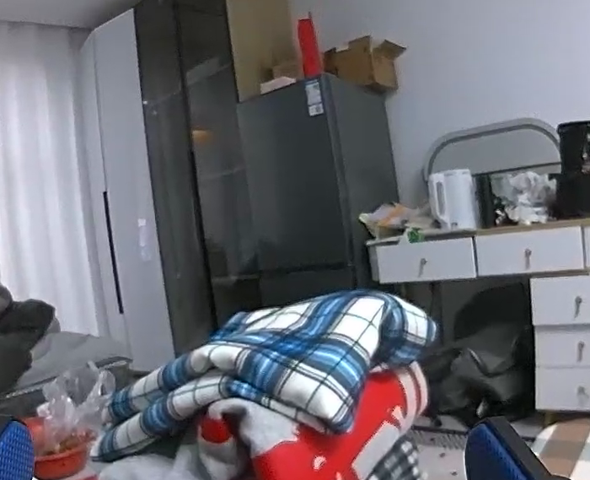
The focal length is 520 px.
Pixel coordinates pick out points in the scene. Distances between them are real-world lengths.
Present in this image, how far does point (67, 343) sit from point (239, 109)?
125.2 cm

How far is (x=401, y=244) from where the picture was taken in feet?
6.126

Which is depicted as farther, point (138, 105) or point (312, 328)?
point (138, 105)

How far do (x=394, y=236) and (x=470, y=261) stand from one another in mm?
331

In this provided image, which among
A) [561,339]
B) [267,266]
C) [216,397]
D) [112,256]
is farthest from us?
[112,256]

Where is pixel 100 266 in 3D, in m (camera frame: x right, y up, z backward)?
(-1.200, -0.161, -3.050)

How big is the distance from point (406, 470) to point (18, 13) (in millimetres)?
3336

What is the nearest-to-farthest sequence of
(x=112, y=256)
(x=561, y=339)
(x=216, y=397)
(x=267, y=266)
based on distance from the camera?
(x=216, y=397) < (x=561, y=339) < (x=267, y=266) < (x=112, y=256)

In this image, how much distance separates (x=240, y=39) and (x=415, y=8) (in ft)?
2.747

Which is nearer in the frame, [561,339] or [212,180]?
[561,339]

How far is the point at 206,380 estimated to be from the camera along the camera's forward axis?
39.8cm

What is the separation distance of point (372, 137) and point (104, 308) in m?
1.944

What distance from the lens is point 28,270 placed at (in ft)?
8.975

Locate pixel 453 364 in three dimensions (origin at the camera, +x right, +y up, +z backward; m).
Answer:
(0.606, -0.465, -1.866)

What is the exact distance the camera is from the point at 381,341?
0.448 metres

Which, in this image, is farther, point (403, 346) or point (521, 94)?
point (521, 94)

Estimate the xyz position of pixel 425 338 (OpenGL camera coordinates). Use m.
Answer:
(0.131, -0.097, -0.500)

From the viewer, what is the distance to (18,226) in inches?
106.81

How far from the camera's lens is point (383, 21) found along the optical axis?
2275 millimetres

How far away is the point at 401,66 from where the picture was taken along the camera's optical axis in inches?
88.30

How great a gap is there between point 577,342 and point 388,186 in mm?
1049

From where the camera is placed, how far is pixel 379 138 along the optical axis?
7.345 feet

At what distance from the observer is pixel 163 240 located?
8.883ft
